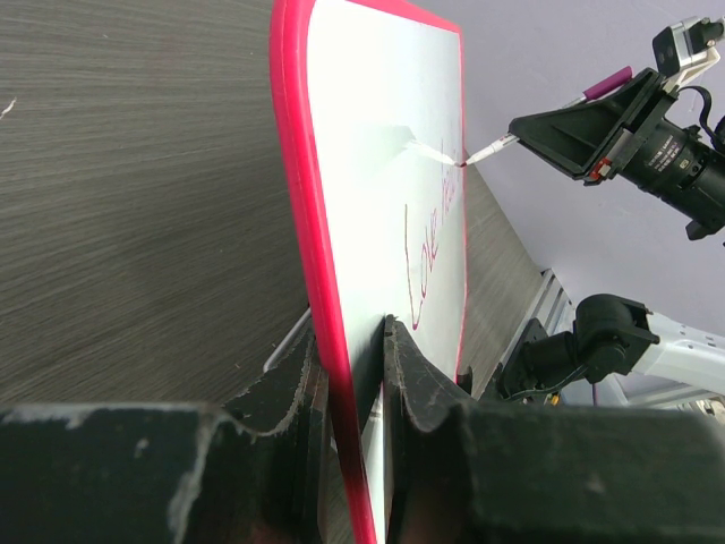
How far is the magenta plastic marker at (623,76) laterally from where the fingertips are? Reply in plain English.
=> 238 mm right to line up with the magenta plastic marker at (623,76).
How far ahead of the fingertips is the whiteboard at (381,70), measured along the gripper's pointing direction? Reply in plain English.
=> 55 mm ahead.
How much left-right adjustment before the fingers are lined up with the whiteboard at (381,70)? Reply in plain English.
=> Probably 9 mm right.
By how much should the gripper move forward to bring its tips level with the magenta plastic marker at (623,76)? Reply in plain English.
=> Still 303 mm.
